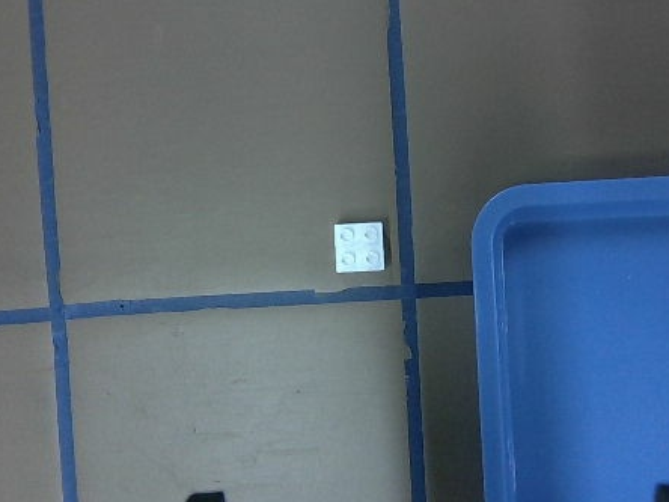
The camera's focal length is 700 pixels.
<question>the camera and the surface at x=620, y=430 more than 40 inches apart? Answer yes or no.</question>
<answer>no</answer>
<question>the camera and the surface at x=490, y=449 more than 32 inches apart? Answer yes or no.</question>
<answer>no</answer>
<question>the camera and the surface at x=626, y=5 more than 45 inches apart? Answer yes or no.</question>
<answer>no</answer>
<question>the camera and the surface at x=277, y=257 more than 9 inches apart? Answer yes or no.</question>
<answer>yes</answer>
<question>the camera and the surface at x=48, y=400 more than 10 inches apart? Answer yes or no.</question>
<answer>yes</answer>
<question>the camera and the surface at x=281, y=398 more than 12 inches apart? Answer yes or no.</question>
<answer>yes</answer>
